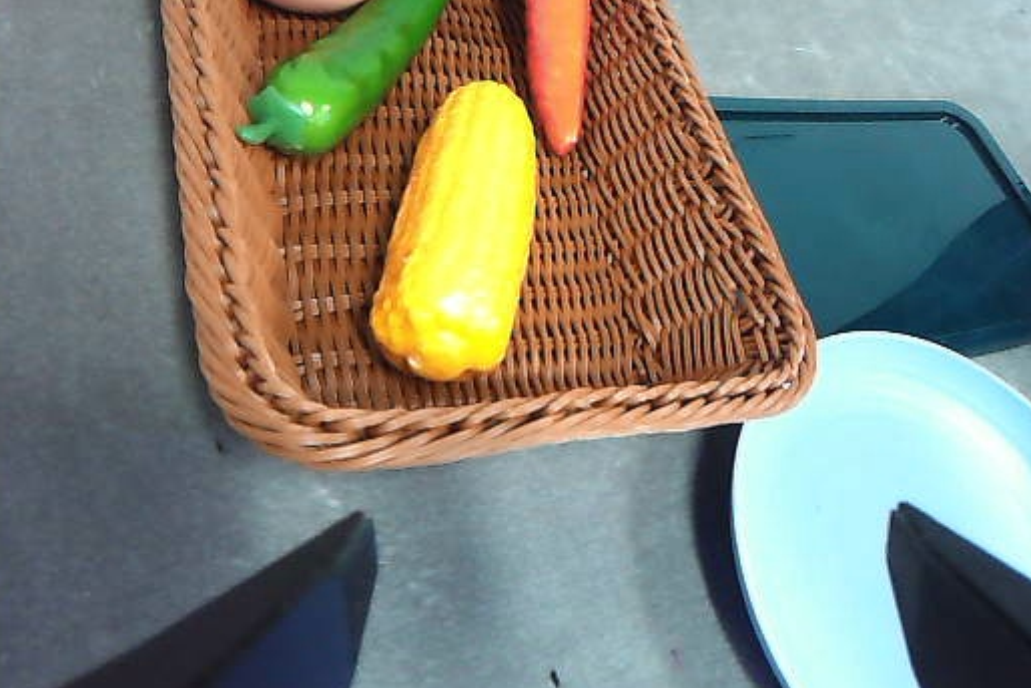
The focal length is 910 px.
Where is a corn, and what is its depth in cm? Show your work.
Position in the image: (448, 293)
Opposite edges: (398, 214), (528, 247)
Size in pixels = sqrt((528 - 398)**2 + (247 - 214)**2) = 134 px
Real size ~ 4.5 cm
Distance = focal length * real size / size in pixels = 910 * 4.5 / 134 = 30.6 cm
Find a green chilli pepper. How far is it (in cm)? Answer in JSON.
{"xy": [323, 91], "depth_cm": 32.1}
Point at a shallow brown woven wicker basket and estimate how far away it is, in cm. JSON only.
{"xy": [662, 321], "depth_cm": 35.6}
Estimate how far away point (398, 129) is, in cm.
37.3
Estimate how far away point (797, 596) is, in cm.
33.2
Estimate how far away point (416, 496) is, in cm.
30.4
